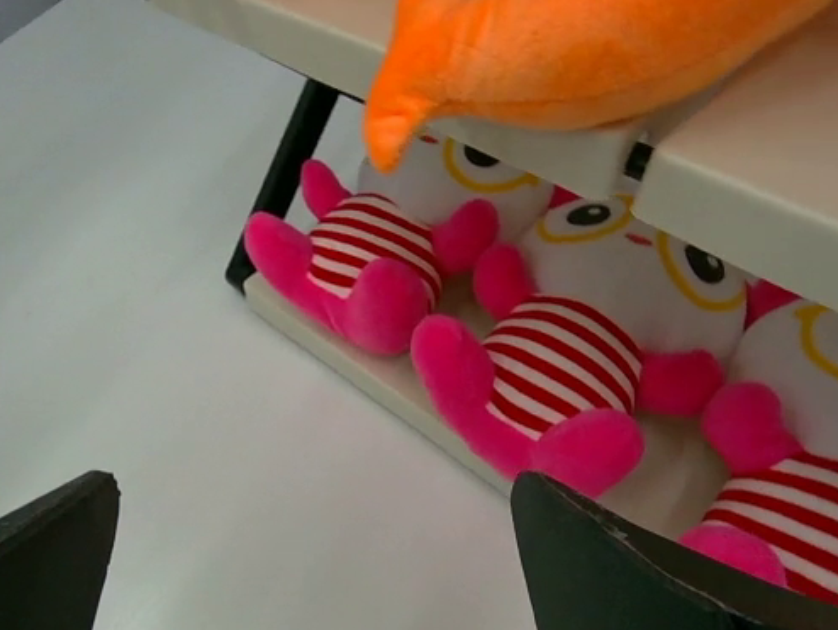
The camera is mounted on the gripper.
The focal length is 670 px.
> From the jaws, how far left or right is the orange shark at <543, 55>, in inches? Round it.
Just about 2 in to the right.
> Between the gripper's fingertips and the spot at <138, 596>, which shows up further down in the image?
The spot at <138, 596> is further down in the image.
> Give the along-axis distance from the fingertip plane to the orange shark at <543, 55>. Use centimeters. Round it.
8 cm from the fingertips.
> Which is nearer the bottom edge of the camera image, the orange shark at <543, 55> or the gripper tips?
The gripper tips are closer to the bottom edge than the orange shark at <543, 55>.
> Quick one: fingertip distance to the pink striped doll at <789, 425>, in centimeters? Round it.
I estimate 23 cm.
